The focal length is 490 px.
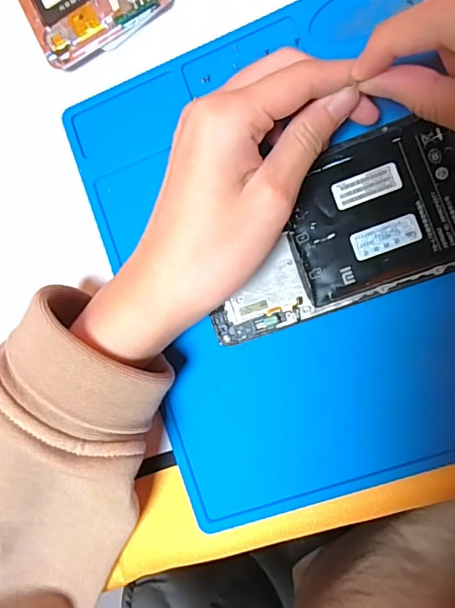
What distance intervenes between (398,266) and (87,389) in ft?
0.474

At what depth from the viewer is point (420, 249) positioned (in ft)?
0.719

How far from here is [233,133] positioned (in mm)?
175

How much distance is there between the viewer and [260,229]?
0.628ft

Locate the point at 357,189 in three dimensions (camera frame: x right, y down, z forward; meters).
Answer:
(0.061, -0.054, 0.225)

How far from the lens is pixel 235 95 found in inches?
6.95

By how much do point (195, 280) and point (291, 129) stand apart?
7.3 centimetres

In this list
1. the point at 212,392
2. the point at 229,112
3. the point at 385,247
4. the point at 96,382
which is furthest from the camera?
the point at 212,392

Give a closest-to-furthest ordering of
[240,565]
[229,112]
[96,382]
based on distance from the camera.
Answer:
[229,112], [96,382], [240,565]

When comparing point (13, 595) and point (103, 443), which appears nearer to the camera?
point (103, 443)

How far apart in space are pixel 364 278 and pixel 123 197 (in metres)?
0.130

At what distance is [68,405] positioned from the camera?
0.195 meters

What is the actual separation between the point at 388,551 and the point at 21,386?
0.273 m

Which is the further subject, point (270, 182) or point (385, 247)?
point (385, 247)

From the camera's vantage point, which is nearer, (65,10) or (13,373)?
(13,373)

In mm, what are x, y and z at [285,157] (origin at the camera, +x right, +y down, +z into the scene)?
(24, -59, 193)

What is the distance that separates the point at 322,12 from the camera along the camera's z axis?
0.229m

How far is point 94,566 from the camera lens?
24.5 centimetres

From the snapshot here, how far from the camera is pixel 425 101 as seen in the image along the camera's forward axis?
0.178 metres

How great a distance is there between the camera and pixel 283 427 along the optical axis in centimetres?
24.1

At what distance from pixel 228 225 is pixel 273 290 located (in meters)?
0.055

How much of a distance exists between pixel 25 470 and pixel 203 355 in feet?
0.300

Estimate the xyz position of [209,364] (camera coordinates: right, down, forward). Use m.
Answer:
(-0.008, 0.030, 0.244)
